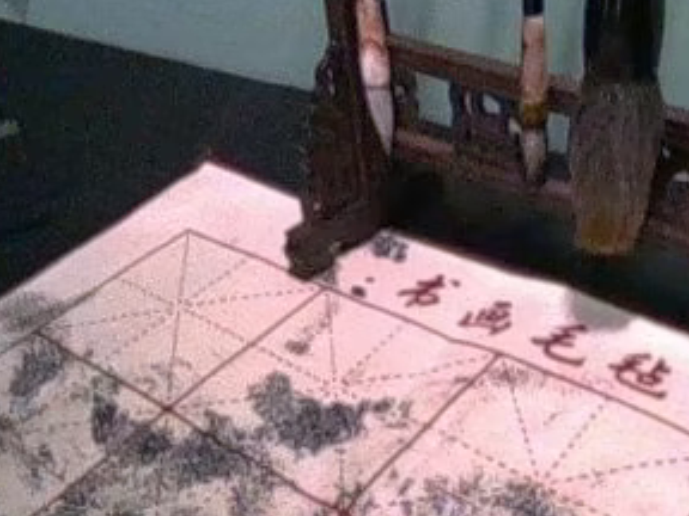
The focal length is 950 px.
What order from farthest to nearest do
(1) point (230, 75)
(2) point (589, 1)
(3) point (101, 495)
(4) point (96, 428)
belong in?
(1) point (230, 75) > (4) point (96, 428) > (3) point (101, 495) > (2) point (589, 1)

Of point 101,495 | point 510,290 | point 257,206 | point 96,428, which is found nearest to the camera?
point 101,495

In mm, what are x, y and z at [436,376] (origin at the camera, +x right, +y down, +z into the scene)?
(38, 48, 381)

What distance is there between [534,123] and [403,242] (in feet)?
0.42

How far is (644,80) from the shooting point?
299 mm

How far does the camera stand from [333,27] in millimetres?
415

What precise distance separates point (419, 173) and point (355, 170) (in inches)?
1.68

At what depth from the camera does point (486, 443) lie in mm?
346

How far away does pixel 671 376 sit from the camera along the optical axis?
35.8cm

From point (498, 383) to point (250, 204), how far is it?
200 millimetres

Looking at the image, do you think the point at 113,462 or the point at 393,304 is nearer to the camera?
the point at 113,462

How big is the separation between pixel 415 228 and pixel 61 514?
21.6cm

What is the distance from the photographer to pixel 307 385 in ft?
1.28

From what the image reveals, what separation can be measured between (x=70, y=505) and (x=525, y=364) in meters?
0.18

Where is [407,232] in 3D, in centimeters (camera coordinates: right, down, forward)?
(3.2, -1.2, 46.8)

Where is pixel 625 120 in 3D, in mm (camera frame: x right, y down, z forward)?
(91, -44, 303)

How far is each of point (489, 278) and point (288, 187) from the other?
0.471ft

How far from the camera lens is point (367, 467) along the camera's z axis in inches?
13.59

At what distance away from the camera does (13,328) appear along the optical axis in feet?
1.49

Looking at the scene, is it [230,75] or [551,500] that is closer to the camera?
[551,500]

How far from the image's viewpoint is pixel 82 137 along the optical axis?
61.4 centimetres

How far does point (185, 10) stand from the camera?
0.67m
